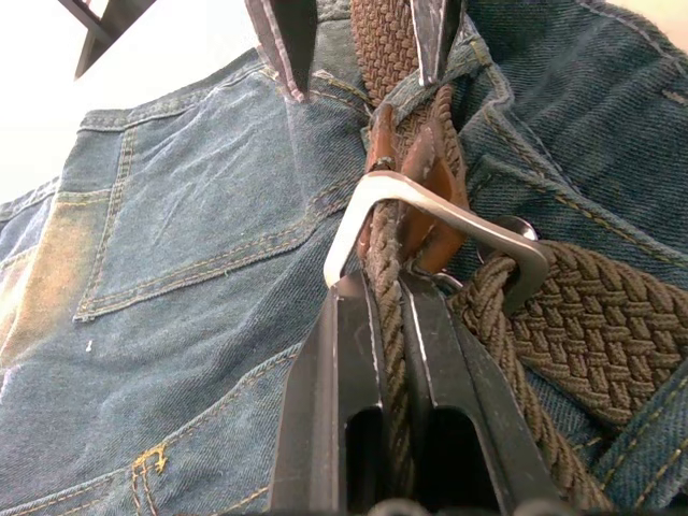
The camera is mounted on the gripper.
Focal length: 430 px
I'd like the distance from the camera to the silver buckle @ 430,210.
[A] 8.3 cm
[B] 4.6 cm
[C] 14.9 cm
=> A
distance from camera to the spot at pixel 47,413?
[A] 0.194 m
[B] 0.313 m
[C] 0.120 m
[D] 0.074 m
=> A
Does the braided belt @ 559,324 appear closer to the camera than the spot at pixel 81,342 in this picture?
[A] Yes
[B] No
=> A
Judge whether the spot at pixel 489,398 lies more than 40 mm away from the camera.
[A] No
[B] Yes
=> B
